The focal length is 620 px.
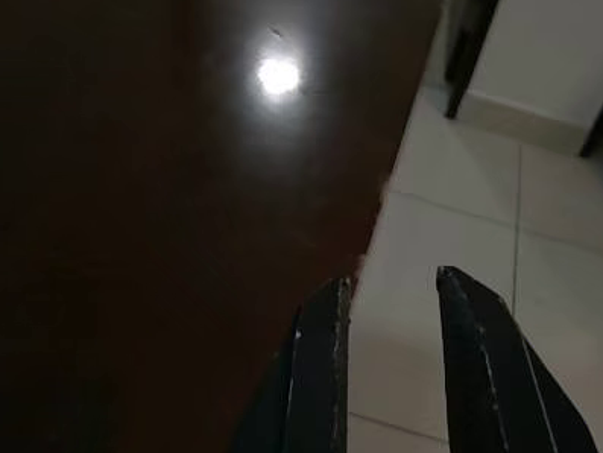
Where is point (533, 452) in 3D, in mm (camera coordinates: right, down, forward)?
(26, 25, 68)

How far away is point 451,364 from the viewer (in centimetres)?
8.8

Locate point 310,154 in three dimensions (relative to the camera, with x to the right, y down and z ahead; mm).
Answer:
(5, -37, 319)

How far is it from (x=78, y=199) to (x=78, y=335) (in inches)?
2.82

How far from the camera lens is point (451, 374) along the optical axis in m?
0.087

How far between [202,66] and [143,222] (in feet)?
0.397

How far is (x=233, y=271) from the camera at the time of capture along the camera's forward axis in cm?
26.7

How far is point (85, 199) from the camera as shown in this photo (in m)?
0.288

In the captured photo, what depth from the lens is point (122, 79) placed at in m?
0.347

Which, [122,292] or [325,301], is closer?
[325,301]

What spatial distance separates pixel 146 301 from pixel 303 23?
0.738 feet

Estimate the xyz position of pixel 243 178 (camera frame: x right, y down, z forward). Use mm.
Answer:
(-27, -23, 304)

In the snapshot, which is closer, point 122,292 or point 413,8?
point 122,292

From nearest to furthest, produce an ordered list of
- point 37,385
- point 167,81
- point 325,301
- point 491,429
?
point 491,429, point 325,301, point 37,385, point 167,81

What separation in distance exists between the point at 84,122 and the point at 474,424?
0.947 ft

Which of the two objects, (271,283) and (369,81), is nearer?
(271,283)

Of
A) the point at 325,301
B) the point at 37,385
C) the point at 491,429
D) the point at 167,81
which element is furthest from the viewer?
the point at 167,81

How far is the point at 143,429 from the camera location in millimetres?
218

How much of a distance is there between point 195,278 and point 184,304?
1.3 cm

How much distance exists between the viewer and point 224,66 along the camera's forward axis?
363 mm

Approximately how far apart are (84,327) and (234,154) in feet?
0.373

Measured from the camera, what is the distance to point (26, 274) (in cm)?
25.9

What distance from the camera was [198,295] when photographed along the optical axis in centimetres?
25.8
